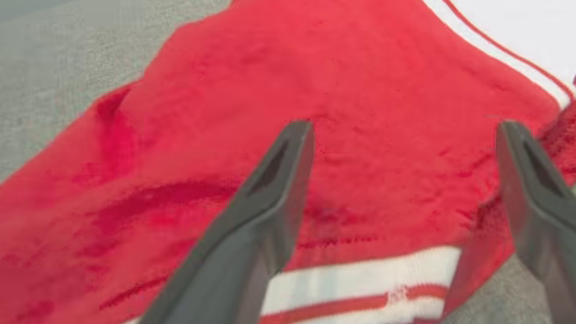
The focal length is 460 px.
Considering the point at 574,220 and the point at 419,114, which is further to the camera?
the point at 419,114

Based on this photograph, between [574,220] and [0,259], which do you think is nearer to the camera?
[574,220]

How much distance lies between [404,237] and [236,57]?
7.9 cm

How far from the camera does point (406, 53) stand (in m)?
0.15

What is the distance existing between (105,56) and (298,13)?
0.15 meters

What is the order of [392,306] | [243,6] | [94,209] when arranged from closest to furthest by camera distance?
[392,306] → [94,209] → [243,6]

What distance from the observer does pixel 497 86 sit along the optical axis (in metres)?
0.14

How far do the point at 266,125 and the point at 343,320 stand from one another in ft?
0.20

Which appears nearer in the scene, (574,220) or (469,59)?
(574,220)

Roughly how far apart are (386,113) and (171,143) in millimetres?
68

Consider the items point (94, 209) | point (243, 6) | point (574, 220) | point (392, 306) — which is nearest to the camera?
point (574, 220)

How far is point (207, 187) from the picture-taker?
13.7 cm

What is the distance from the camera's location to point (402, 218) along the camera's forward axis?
12.1 centimetres

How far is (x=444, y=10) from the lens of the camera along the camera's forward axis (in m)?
0.16

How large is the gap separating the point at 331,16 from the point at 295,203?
87 mm

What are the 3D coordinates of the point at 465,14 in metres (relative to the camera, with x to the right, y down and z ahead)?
(0.065, -0.055, 0.157)

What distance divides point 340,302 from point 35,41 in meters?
0.27

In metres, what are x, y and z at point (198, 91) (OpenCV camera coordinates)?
(-0.028, -0.023, 0.152)

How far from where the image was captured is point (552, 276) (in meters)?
0.07

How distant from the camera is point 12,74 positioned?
0.28m

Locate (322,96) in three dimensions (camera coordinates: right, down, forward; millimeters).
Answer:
(11, -20, 141)

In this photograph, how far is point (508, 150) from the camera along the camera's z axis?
3.31 inches

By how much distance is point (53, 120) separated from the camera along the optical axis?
0.790ft
